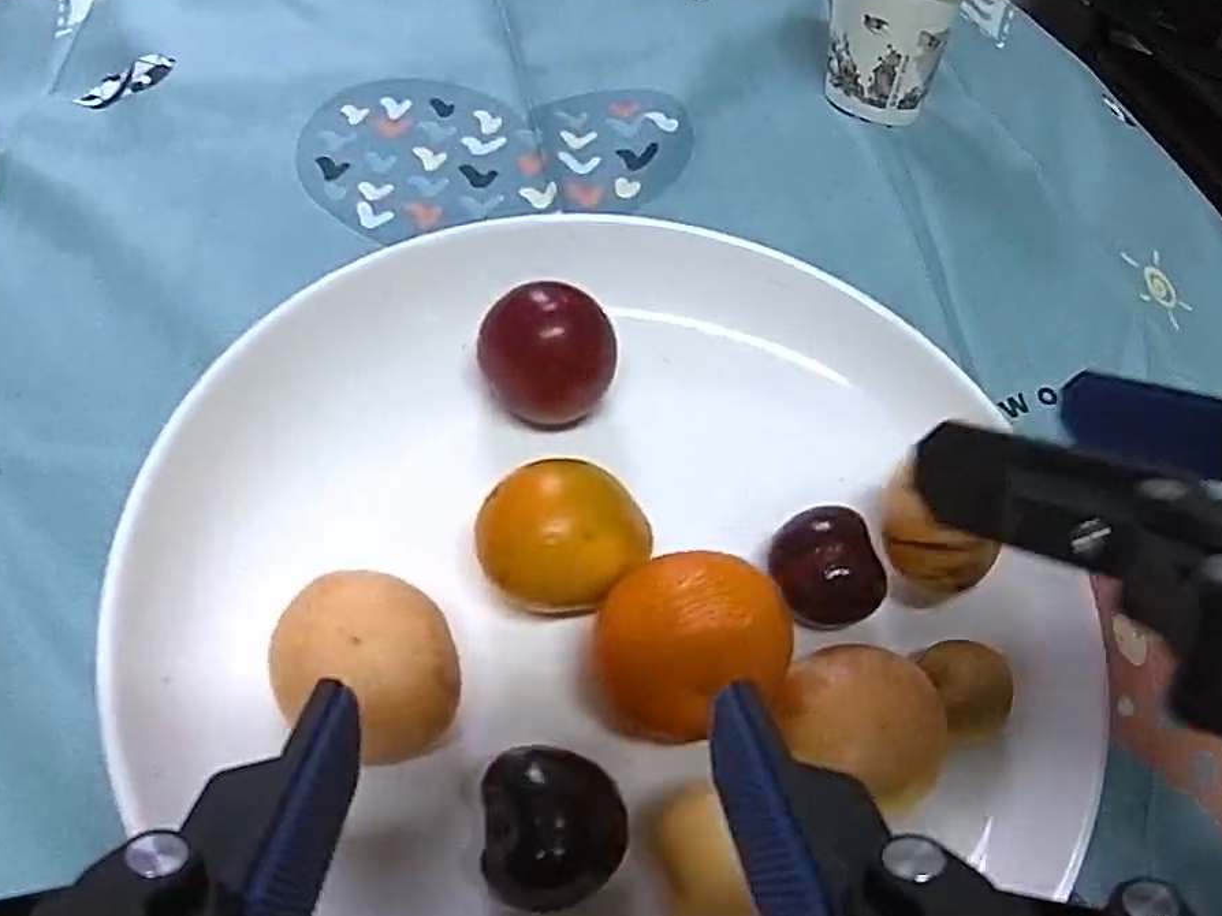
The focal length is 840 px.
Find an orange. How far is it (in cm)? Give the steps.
Position in the image: (695, 622)
Edge pixels: (602, 688), (780, 594)
Span in the image = sqrt((780 - 602)^2 + (688 - 594)^2) = 201 px
Physical span: about 4.4 cm
Distance = focal length * physical span / span in the image = 840 * 4.4 / 201 = 18.4 cm
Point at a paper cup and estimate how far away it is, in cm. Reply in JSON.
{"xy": [891, 17], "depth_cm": 32.1}
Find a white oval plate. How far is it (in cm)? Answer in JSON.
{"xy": [345, 436], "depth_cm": 22.7}
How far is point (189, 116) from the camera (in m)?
0.318
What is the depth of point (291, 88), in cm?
33.5
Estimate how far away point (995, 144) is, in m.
0.371
